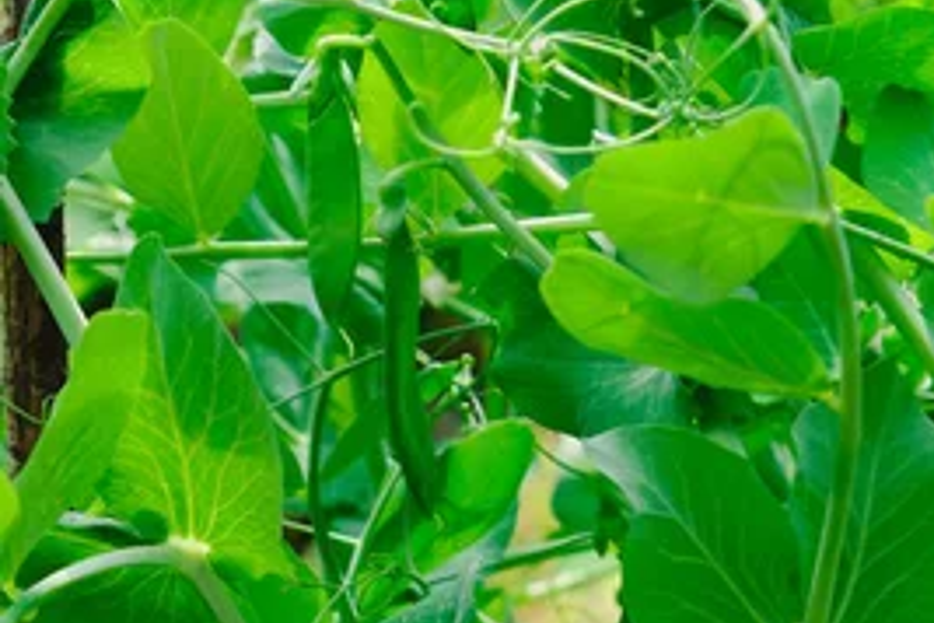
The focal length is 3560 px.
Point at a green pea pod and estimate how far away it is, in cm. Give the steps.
Pixel: (404, 362)
Edge pixels: (393, 197), (421, 509)
Size in the image = √((421 − 393)² + (509 − 197)²) = 313 px
Real size ≈ 6.9 cm
Distance = focal length × real size ÷ size in the image = 3560 × 6.9 ÷ 313 = 78.5 cm
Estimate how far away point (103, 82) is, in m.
0.81
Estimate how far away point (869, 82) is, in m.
0.81
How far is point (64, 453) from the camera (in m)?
0.72
